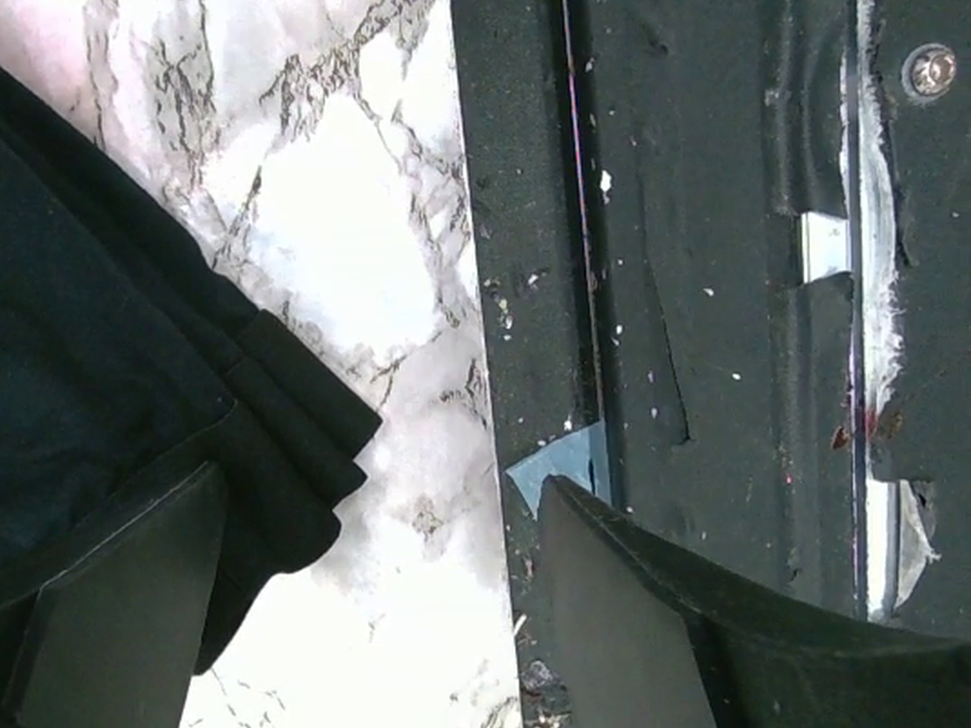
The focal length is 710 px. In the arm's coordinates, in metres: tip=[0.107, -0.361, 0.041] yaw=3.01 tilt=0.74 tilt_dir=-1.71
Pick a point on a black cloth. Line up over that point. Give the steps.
Black cloth: at (24, 333)
Going straight down, the gripper lands at: (367, 470)
Gap right in the image ≈ -0.072 m
Gap up in the image ≈ 0.034 m
Image right, in the arm's axes = (cos(yaw), sin(yaw)) = (cos(3.01), sin(3.01)) = (-0.991, 0.131)
Image up, in the arm's axes = (-sin(yaw), cos(yaw)) = (-0.131, -0.991)
Move = gap right * image right + gap up * image up = -0.072 * (-0.991, 0.131) + 0.034 * (-0.131, -0.991) = (0.067, -0.043) m
Target = tip + move = (0.107, -0.361) + (0.067, -0.043) = (0.174, -0.404) m
Length of the move = sqrt(0.067^2 + (-0.043)^2) = 0.080 m
Lined up before moving (within 0.02 m)? 0.080 >= 0.02, so no
